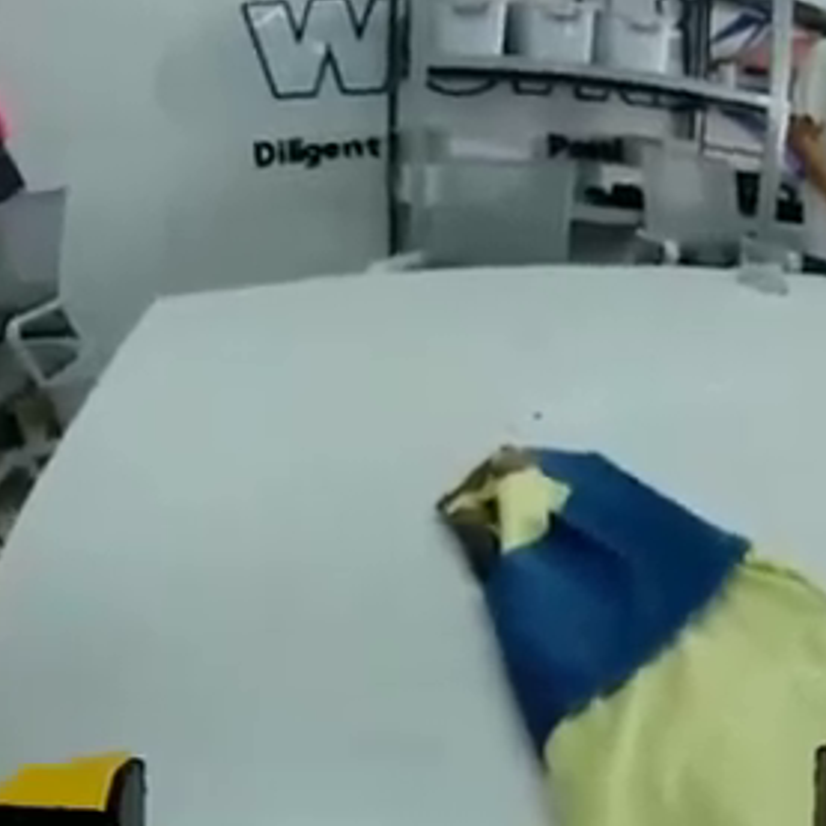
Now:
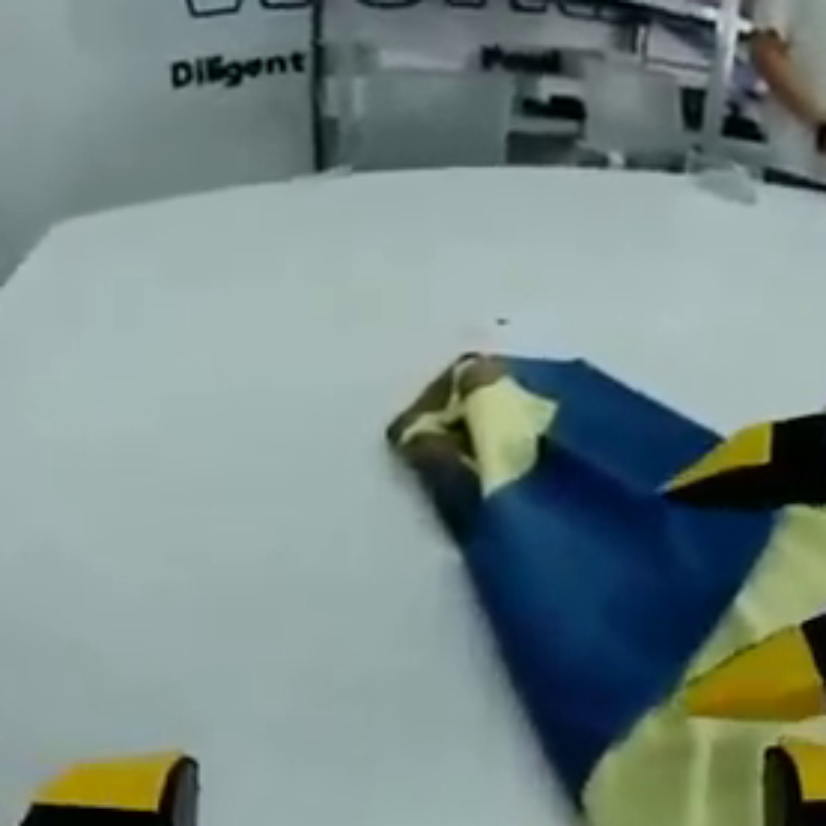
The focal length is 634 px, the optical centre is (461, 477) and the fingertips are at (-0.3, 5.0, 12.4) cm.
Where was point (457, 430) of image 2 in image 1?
[489, 506]
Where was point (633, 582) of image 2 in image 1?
[606, 620]
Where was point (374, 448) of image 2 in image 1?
[426, 518]
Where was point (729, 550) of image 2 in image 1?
[684, 598]
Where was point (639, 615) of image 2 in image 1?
[607, 643]
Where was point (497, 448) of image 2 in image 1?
[517, 520]
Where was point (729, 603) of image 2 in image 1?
[675, 633]
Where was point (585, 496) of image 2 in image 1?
[580, 557]
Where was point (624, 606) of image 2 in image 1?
[597, 636]
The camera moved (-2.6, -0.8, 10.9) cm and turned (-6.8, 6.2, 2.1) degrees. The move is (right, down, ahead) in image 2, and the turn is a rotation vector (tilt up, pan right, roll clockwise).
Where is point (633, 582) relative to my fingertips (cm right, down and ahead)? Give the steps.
Match in image 1: (606, 620)
Lens distortion: small
Corrected for the turn = (606, 620) rotated by (6.8, -6.2, -2.1) degrees = (537, 537)
Parallax in x = 537 - 633 = -96 px
Pixels from centre = 537 - 461 = 76 px
Depth = (focal length * move right - pixels from centre * move ahead) / parallax = (634 * (-2.6) - 76 * 10.9) / (-96) = (-1648.4 - 828.4) / (-96) = -2476.8 / (-96) = 25.8 cm
Right of the camera ≈ 7.3 cm
Down from the camera ≈ 4.5 cm
Offset = (right, down, depth) - fingertips = (7.3, 4.5, 25.8) - (-0.3, 5.0, 12.4) = (7.6, -0.5, 13.4) cm
Is that point where the fingertips would close? no
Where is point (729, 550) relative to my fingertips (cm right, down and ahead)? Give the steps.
Match in image 1: (684, 598)
Lens distortion: noticeable, but triangulation still works here
Corrected for the turn = (684, 598) rotated by (6.8, -6.2, -2.1) degrees = (610, 512)
Parallax in x = 610 - 729 = -119 px
Pixels from centre = 610 - 461 = 149 px
Depth = (focal length * move right - pixels from centre * move ahead) / parallax = (634 * (-2.6) - 149 * 10.9) / (-119) = (-1648.4 - 1624.1) / (-119) = -3272.5 / (-119) = 27.5 cm
Right of the camera ≈ 12.5 cm
Down from the camera ≈ 3.4 cm
Offset = (right, down, depth) - fingertips = (12.5, 3.4, 27.5) - (-0.3, 5.0, 12.4) = (12.8, -1.6, 15.1) cm
Is that point where the fingertips would close? no
